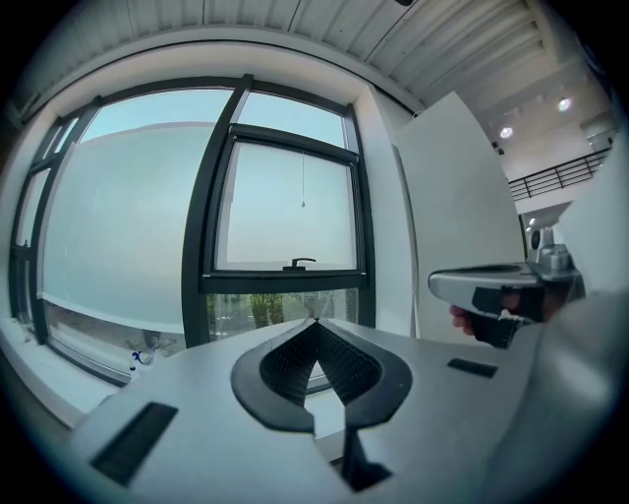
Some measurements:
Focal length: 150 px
**Question:** What's the distance to the spot at pixel x=199, y=334 from the camera position (centimeters)?
**Answer:** 47.7

**Question:** How distant is the spot at pixel x=376, y=291 from the spot at pixel x=215, y=148 (centimeters)?
**Answer:** 117.3

**Question:** the spot at pixel x=333, y=196 vs the spot at pixel x=215, y=148, which is further away
**Answer:** spot at pixel x=333, y=196

**Question:** From where this photo was taken, how far away is the spot at pixel x=301, y=152 (centimeters)?
**Answer:** 81.1

